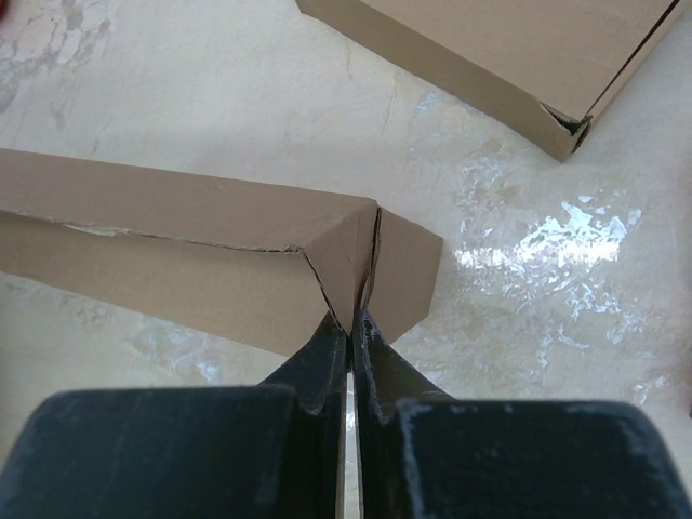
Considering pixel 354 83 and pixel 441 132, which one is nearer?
pixel 441 132

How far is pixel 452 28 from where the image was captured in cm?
26.8

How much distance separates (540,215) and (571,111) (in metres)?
0.08

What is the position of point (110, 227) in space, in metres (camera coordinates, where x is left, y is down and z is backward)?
(0.086, -0.014, -0.148)

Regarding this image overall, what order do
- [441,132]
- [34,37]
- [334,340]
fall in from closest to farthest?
1. [334,340]
2. [441,132]
3. [34,37]

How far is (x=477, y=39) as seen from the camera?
263 millimetres

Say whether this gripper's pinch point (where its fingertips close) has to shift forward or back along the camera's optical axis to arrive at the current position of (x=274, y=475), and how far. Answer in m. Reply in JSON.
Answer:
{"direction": "back", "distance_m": 0.115}

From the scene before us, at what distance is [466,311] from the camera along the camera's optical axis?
1.037 ft

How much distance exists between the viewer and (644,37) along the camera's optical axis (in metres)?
0.23

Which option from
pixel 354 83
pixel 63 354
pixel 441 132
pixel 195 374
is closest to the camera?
pixel 441 132

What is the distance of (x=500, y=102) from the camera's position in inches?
11.25

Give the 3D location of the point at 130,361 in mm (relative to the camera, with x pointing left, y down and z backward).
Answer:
(217, 93, -408)

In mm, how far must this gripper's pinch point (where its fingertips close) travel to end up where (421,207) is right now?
199

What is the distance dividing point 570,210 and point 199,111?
33.3cm

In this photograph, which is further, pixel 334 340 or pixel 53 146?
pixel 53 146

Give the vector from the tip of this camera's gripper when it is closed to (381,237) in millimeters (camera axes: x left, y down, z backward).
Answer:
(-11, -29, -12)

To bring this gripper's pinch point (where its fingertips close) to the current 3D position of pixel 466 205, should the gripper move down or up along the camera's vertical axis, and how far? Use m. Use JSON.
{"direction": "up", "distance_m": 0.063}

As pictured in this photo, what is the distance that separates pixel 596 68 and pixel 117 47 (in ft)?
1.47

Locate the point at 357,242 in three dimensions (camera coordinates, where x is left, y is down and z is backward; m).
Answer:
(-0.001, -0.008, -0.146)

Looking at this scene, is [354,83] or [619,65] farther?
[354,83]

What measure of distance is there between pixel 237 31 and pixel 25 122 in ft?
0.92

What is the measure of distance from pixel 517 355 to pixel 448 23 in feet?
0.75

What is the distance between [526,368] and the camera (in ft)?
0.99

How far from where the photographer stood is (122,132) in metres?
0.43

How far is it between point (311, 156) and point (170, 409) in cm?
34.6

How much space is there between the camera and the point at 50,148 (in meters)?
0.46

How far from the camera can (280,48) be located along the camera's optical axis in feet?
1.24
